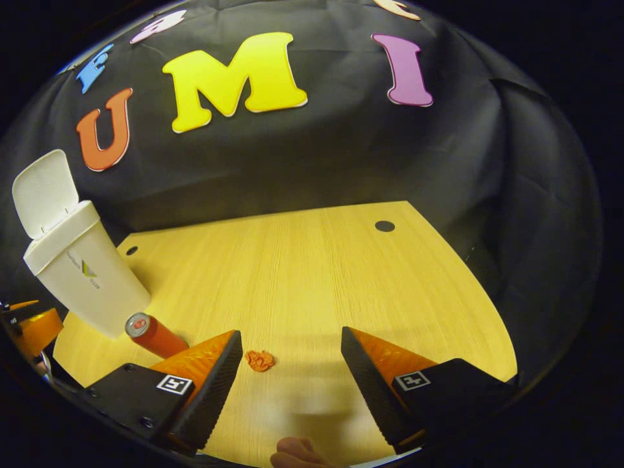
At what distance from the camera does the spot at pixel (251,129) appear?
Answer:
44.9 cm.
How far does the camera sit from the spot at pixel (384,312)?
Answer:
31.4 cm.
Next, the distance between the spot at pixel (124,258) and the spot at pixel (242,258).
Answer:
47.0 cm.
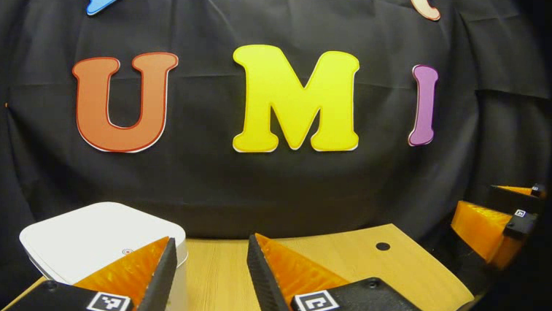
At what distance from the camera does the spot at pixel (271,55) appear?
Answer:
50.1 cm.
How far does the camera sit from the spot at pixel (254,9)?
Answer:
48.3 cm.
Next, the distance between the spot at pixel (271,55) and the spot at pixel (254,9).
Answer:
15.7 cm.
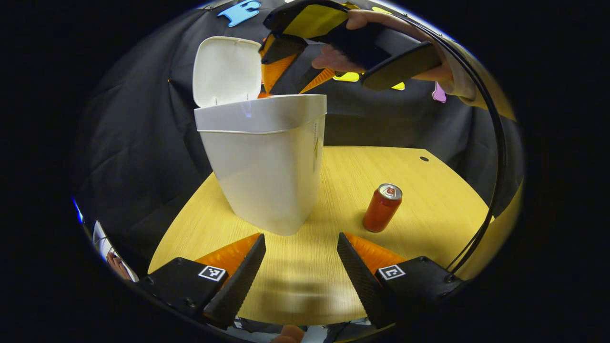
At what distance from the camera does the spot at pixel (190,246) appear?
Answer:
22.7 cm.
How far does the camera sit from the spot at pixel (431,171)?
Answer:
48.6 cm.
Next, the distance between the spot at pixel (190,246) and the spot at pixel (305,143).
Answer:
33.6 cm.
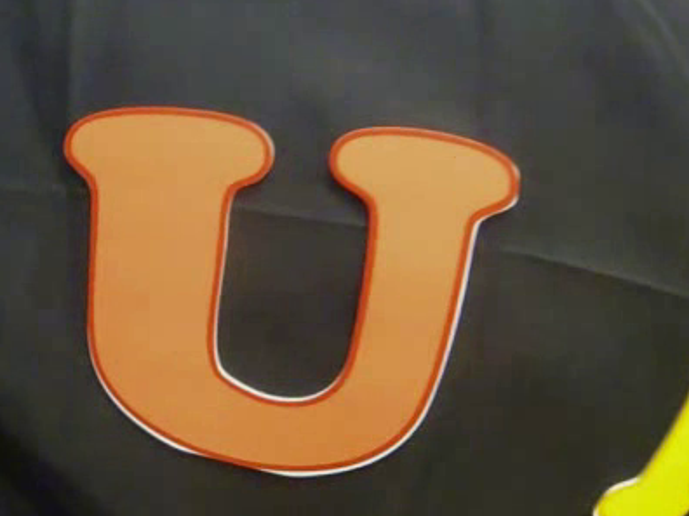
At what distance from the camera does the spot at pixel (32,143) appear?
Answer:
34.7 cm.
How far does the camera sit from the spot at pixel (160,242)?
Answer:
35.3 cm.
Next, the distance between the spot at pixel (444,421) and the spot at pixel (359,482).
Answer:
8.0 cm.
